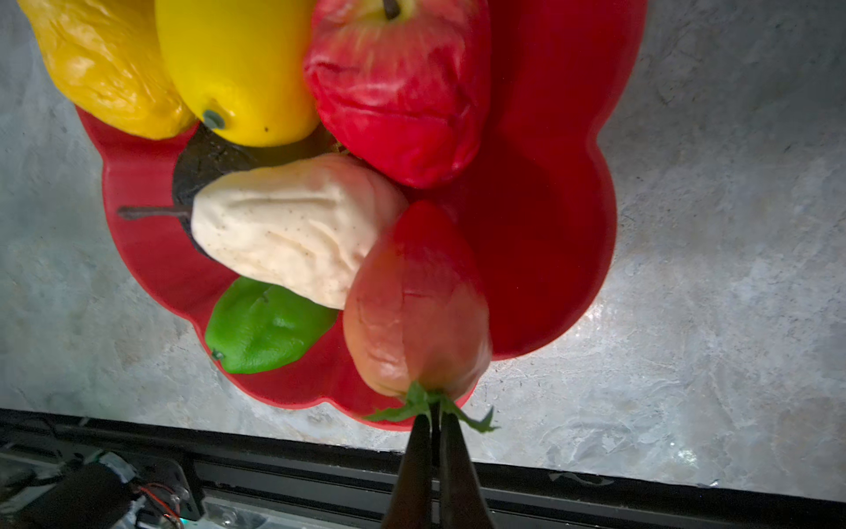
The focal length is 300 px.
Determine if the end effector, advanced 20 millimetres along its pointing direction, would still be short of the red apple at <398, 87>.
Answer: Yes
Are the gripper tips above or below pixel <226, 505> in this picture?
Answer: Above
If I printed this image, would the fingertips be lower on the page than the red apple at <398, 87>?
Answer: Yes
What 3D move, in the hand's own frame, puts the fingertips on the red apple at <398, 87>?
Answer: Left by 9 millimetres, then up by 91 millimetres, then forward by 36 millimetres
